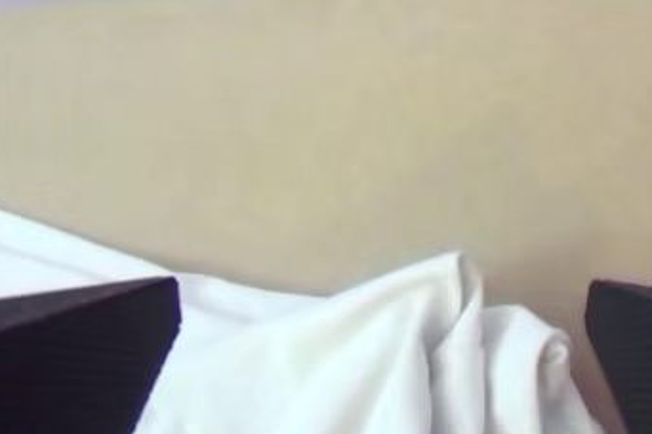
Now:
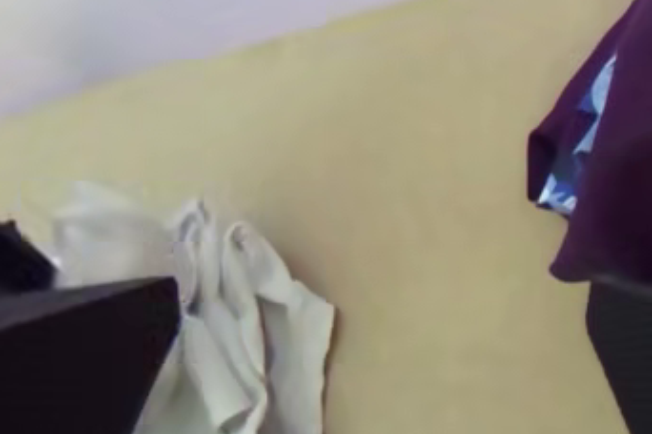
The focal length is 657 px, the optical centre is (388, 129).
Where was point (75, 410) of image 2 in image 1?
on the gripper
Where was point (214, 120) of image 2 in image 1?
[225, 74]
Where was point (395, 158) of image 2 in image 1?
[461, 196]
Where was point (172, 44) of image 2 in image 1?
out of view
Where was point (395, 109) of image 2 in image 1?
[472, 123]
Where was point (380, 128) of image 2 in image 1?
[447, 145]
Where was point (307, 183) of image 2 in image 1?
[335, 198]
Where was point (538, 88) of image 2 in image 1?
out of view
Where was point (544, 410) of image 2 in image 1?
out of view
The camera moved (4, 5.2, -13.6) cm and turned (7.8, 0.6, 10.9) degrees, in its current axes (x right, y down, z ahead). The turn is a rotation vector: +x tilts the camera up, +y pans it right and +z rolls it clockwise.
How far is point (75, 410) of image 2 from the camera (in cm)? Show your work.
Match in image 1: it moves with the camera, so can't triangulate
Depth ≈ 7.2 cm
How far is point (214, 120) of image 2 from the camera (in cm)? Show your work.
Match in image 1: (225, 74)
Lens distortion: small
Without the rotation = (225, 74) rotated by (-7.8, -0.6, -10.9) degrees = (219, 196)
Shift in y = 196 − 120 = 76 px
Pixels from centre = 196 − 129 = 67 px
Depth = (focal length × move down − pixels from centre × move ahead) ÷ shift = (657 × 5.2 − 67 × (-13.6)) ÷ 76 = (3416.4 − (-911.2)) ÷ 76 = 4327.6 ÷ 76 = 56.9 cm
